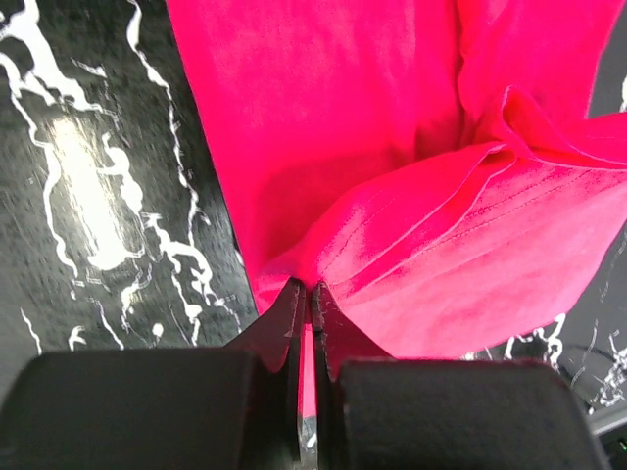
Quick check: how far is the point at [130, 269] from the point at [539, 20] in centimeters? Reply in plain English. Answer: The Euclidean distance from the point at [130, 269] to the point at [539, 20] measures 23.4 cm.
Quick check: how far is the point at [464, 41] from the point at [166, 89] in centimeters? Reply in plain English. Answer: The Euclidean distance from the point at [464, 41] to the point at [166, 89] measures 13.8 cm.
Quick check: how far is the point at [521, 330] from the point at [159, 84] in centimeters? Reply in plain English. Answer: The Euclidean distance from the point at [521, 330] to the point at [159, 84] measures 27.3 cm.
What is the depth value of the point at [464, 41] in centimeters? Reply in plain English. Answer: The point at [464, 41] lies at roughly 17.9 cm from the camera.
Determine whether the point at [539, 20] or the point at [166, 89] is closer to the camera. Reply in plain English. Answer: The nearer to the camera, of the point at [539, 20] and the point at [166, 89], is the point at [166, 89].
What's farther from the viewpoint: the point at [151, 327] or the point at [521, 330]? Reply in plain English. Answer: Between the point at [151, 327] and the point at [521, 330], the object deeper in the scene is the point at [521, 330].
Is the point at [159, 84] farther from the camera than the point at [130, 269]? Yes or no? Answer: no
